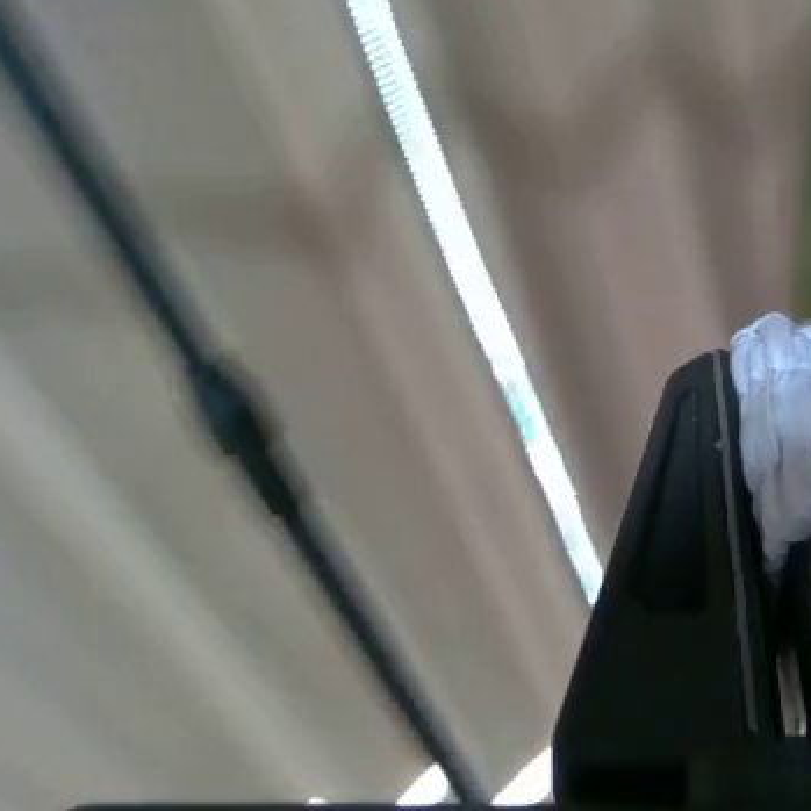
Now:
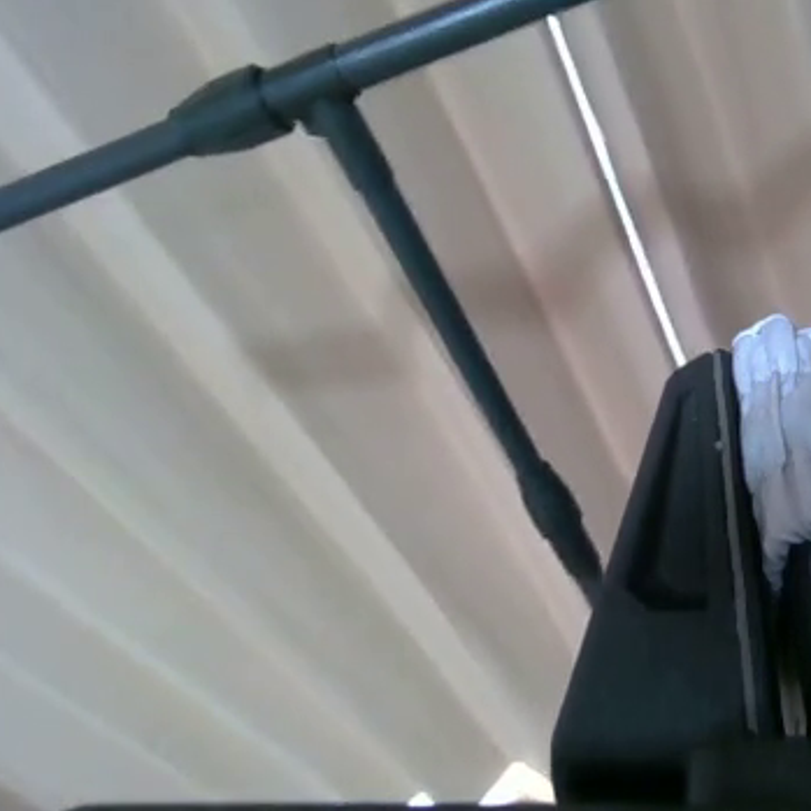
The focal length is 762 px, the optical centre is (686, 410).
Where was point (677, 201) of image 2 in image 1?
[477, 114]
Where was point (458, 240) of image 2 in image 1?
[207, 138]
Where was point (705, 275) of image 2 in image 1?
[513, 210]
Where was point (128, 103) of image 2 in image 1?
out of view
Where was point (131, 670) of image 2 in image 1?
out of view
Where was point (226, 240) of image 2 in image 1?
out of view
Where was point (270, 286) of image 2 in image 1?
out of view
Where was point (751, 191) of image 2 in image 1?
[566, 113]
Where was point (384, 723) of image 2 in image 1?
[126, 767]
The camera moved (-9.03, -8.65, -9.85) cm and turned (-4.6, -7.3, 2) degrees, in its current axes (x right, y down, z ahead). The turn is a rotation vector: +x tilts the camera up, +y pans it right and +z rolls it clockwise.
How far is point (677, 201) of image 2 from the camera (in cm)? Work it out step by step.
In image 1: (477, 114)
Lens distortion: small
Without the rotation = (477, 114) rotated by (4.6, 7.3, -2) degrees = (562, 56)
Parallax in y = 56 - 201 = -145 px
Pixels from centre = 56 - 410 = -354 px
Depth = (focal length * move down - pixels from centre * move ahead) / parallax = (762 * (-8.65) - (-354) * (-9.85)) / (-145) = (-6591.3 - 3486.9) / (-145) = -10078.2 / (-145) = 69.5 cm
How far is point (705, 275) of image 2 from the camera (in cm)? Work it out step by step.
In image 1: (513, 210)
Lens distortion: small
Without the rotation = (513, 210) rotated by (4.6, 7.3, -2) degrees = (602, 153)
Parallax in y = 153 - 275 = -122 px
Pixels from centre = 153 - 410 = -257 px
Depth = (focal length * move down - pixels from centre * move ahead) / parallax = (762 * (-8.65) - (-257) * (-9.85)) / (-122) = (-6591.3 - 2531.45) / (-122) = -9122.75 / (-122) = 74.8 cm
